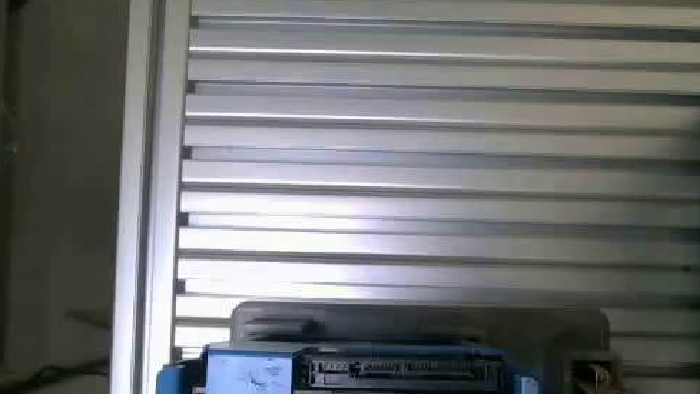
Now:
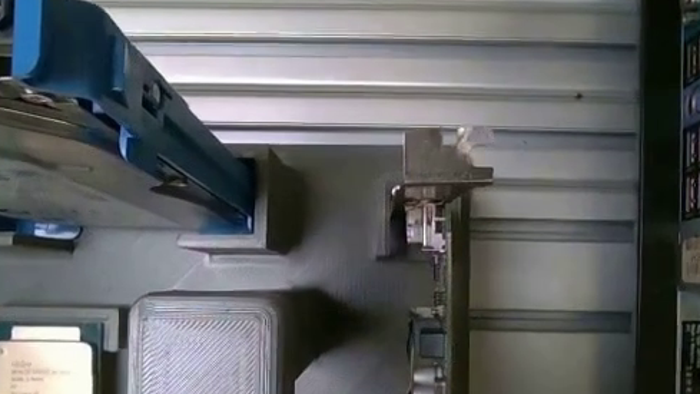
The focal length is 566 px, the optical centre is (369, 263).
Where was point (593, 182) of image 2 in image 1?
[697, 334]
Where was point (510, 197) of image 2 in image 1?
[635, 345]
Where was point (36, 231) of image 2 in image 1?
hidden
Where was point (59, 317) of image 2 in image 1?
out of view
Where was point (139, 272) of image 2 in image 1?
out of view
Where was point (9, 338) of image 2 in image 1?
out of view
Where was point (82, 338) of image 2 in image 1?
out of view
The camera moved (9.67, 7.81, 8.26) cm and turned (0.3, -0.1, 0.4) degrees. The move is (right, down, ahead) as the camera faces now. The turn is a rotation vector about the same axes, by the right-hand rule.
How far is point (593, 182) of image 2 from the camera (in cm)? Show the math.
In image 1: (697, 334)
Lens distortion: small
With the camera's turn undone = (697, 334) rotated by (-0.3, 0.1, -0.4) degrees = (699, 335)
Disparity in y = 335 - 182 = 153 px
Pixels from centre = 335 - 263 = 72 px
Depth = (focal length * move down - pixels from centre * move ahead) / disparity = (566 * 7.81 - 72 * 8.26) / 153 = (4420.46 - 594.72) / 153 = 3825.74 / 153 = 25.0 cm
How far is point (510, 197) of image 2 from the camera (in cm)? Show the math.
In image 1: (635, 345)
Lens distortion: small
With the camera's turn undone = (635, 345) rotated by (-0.3, 0.1, -0.4) degrees = (637, 346)
Disparity in y = 346 - 197 = 149 px
Pixels from centre = 346 - 263 = 83 px
Depth = (focal length * move down - pixels from centre * move ahead) / disparity = (566 * 7.81 - 83 * 8.26) / 149 = (4420.46 - 685.58) / 149 = 3734.88 / 149 = 25.1 cm
